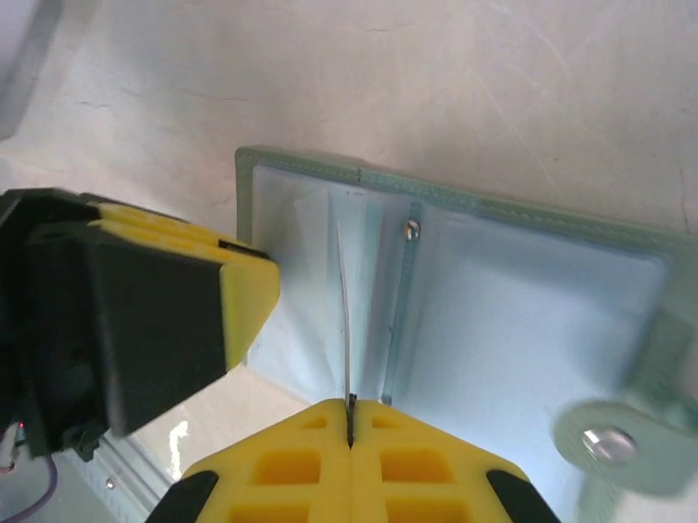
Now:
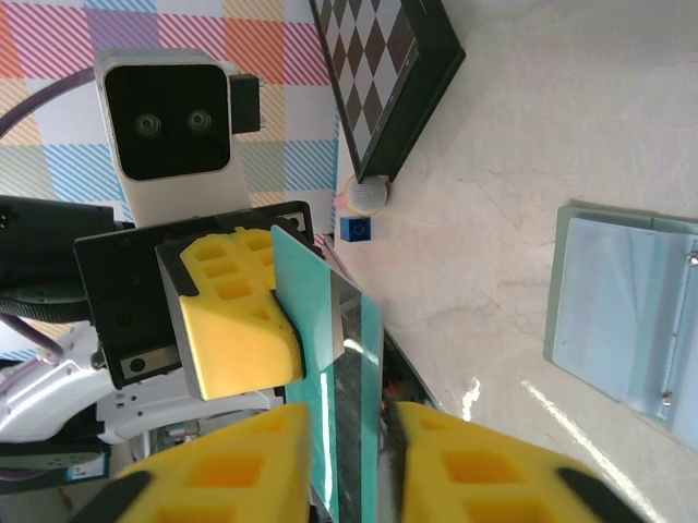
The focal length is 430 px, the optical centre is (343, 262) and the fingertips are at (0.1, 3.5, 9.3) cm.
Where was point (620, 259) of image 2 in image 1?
[319, 227]
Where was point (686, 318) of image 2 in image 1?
[403, 308]
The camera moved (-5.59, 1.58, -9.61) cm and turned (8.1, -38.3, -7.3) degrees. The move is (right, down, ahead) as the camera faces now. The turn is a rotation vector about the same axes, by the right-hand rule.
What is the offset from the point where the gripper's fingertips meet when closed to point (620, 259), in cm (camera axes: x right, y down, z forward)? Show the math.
Same point in image 1: (319, 227)
Lens distortion: small
Without the rotation = (319, 227) rotated by (-8.1, 38.3, 7.3) degrees = (646, 308)
Shift in y = 308 - 259 = 49 px
Pixels from centre = 308 - 262 = 46 px
Depth = (focal length · move down - pixels from centre · move ahead) / shift = (430 · 1.58 - 46 · (-9.61)) / 49 = (679.4 - (-442.06)) / 49 = 1121.46 / 49 = 22.9 cm
Right of the camera ≈ 14.9 cm
Down from the camera ≈ -0.2 cm
From the fingertips = (right, down, depth) - fingertips = (14.9, -0.2, 22.9) - (0.1, 3.5, 9.3) = (14.8, -3.7, 13.6) cm
Would closing now pinch that exact spot? no
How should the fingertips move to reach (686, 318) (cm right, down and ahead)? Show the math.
Same point in image 1: (403, 308)
Lens distortion: small
Without the rotation = (403, 308) rotated by (-8.1, 38.3, 7.3) degrees = (785, 443)
Shift in y = 443 - 318 = 125 px
Pixels from centre = 443 - 262 = 181 px
Depth = (focal length · move down - pixels from centre · move ahead) / shift = (430 · 1.58 - 181 · (-9.61)) / 125 = (679.4 - (-1739.41)) / 125 = 2418.81 / 125 = 19.4 cm
Right of the camera ≈ 15.7 cm
Down from the camera ≈ 2.6 cm
From the fingertips = (right, down, depth) - fingertips = (15.7, 2.6, 19.4) - (0.1, 3.5, 9.3) = (15.6, -0.9, 10.1) cm
Would closing now pinch that exact spot? no
